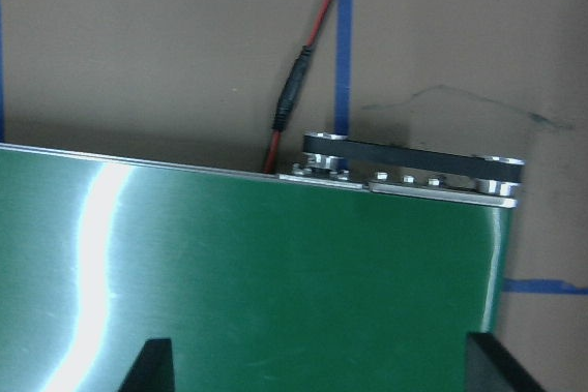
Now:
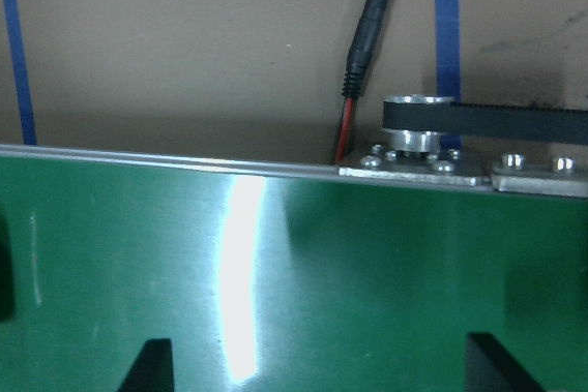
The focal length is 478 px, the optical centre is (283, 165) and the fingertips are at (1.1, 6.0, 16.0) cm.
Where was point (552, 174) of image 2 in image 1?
[402, 184]
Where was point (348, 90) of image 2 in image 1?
[276, 125]
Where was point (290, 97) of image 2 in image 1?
[233, 126]
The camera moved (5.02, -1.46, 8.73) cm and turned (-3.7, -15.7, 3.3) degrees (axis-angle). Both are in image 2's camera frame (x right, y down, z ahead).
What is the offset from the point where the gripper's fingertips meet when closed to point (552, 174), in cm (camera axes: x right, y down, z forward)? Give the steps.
Match in image 1: (402, 184)
Lens distortion: small
With the camera's turn undone = (402, 184) rotated by (3.7, 15.7, -3.3) degrees = (555, 142)
Parallax in y = 142 - 174 = -32 px
Pixels from centre = 142 - 165 = -23 px
Depth = (focal length * move down - pixels from centre * move ahead) / parallax = (478 * (-1.46) - (-23) * 8.73) / (-32) = (-697.88 - (-200.79)) / (-32) = -497.09 / (-32) = 15.5 cm
Right of the camera = (x - centre x) * depth / focal length = (552 - 283) * 15.5 / 478 = 8.7 cm
Down from the camera = (y - centre y) * depth / focal length = (174 - 165) * 15.5 / 478 = 0.3 cm
Offset = (right, down, depth) - fingertips = (8.7, 0.3, 15.5) - (1.1, 6.0, 16.0) = (7.6, -5.7, -0.5) cm
Between the fingers? no
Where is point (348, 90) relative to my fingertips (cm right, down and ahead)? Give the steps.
Match in image 1: (276, 125)
Lens distortion: small
With the camera's turn undone = (276, 125) rotated by (3.7, 15.7, -3.3) degrees = (407, 88)
Parallax in x = 407 - 348 = 59 px
Pixels from centre = 407 - 283 = 124 px
Depth = (focal length * move right - pixels from centre * move ahead) / parallax = (478 * 5.02 - 124 * 8.73) / 59 = (2399.56 - 1082.52) / 59 = 1317.04 / 59 = 22.3 cm
Right of the camera = (x - centre x) * depth / focal length = (348 - 283) * 22.3 / 478 = 3.0 cm
Down from the camera = (y - centre y) * depth / focal length = (90 - 165) * 22.3 / 478 = -3.5 cm
Offset = (right, down, depth) - fingertips = (3.0, -3.5, 22.3) - (1.1, 6.0, 16.0) = (1.9, -9.5, 6.3) cm
Between the fingers? no
